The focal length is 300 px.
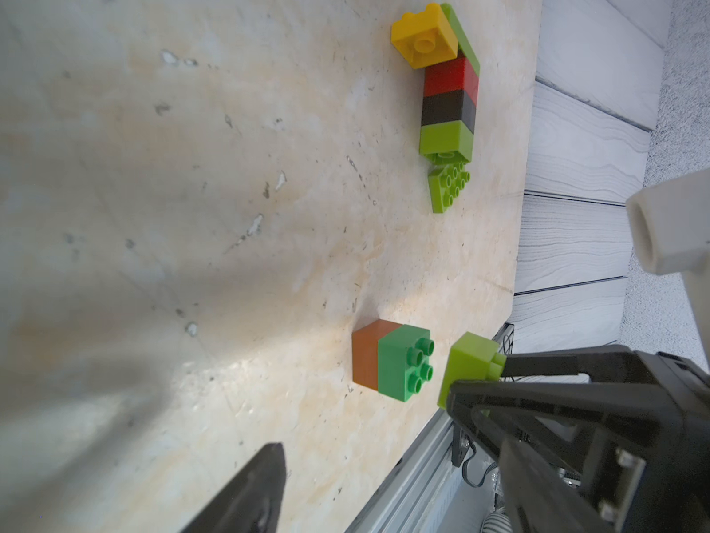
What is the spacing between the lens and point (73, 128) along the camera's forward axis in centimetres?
8.3

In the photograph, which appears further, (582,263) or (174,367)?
(582,263)

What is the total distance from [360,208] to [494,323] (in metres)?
0.444

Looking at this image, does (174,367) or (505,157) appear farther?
(505,157)

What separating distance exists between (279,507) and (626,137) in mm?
736

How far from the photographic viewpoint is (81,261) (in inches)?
3.35

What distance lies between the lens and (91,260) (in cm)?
8.7

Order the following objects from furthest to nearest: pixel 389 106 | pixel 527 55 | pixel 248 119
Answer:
pixel 527 55, pixel 389 106, pixel 248 119

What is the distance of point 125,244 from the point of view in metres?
0.092

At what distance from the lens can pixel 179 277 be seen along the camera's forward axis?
0.338 ft

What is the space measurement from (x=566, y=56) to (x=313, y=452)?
2.414 feet

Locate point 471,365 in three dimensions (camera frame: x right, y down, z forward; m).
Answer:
(0.056, 0.044, 0.134)

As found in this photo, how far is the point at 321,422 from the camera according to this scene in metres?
0.165

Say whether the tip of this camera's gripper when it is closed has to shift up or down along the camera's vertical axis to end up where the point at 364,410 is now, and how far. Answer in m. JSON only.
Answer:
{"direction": "down", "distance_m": 0.037}

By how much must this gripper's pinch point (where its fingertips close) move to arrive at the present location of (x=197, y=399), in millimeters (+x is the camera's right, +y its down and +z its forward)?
(-66, -11, 19)

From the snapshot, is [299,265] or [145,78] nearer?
[145,78]

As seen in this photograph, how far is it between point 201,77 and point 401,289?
0.544 feet

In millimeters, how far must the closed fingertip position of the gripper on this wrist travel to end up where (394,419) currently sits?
161

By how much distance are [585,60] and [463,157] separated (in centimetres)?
54.0

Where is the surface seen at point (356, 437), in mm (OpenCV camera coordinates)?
(2, 108, 195)

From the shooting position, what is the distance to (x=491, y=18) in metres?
0.328

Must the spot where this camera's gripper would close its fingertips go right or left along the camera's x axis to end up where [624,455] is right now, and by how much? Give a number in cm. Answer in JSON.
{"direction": "right", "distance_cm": 7.6}

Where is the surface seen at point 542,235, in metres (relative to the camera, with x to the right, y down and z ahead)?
(0.404, -0.062, 0.602)

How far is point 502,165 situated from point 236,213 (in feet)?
1.437

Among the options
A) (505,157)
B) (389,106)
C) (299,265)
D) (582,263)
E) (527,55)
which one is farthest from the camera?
(582,263)

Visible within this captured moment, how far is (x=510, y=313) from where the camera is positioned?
0.629 m

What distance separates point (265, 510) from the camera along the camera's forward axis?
0.265 feet
